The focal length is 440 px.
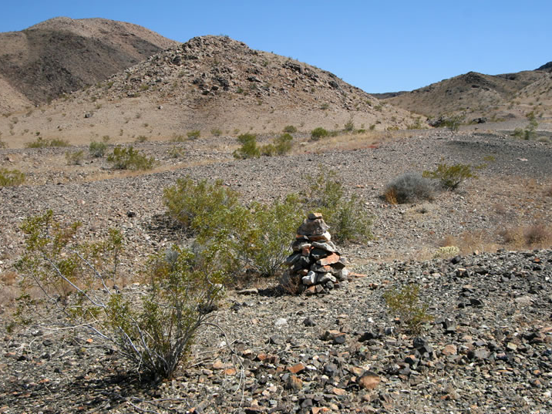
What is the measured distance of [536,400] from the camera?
335 centimetres

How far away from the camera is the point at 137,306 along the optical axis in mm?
5872

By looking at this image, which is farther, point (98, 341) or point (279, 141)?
point (279, 141)

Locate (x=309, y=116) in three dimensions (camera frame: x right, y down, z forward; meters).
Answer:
(2.89, -7.86, 37.85)

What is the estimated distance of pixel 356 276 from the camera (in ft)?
22.4

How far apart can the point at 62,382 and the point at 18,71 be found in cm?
7386

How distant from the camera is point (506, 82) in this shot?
76.7m

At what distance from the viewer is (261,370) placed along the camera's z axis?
4.08 meters

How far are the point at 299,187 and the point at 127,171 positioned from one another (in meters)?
7.53

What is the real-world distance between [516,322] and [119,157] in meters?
16.5

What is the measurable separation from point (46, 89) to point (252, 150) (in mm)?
57114

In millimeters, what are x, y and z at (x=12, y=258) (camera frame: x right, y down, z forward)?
(-5118, 1004, 8445)

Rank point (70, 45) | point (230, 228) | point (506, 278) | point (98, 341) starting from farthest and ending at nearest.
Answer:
point (70, 45) → point (230, 228) → point (506, 278) → point (98, 341)

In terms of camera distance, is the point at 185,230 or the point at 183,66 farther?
the point at 183,66

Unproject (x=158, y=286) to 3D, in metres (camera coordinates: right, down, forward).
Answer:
(-1.13, 0.76, 4.20)

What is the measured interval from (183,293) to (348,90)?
49.3 meters

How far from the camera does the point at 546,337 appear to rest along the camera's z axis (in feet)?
13.9

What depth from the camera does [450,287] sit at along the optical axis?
587 centimetres

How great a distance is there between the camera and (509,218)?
11.3 m

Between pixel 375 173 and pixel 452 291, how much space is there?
9734 millimetres

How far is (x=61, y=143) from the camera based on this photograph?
25.5 metres

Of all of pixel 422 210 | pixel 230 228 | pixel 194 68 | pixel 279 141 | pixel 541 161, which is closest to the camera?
pixel 230 228
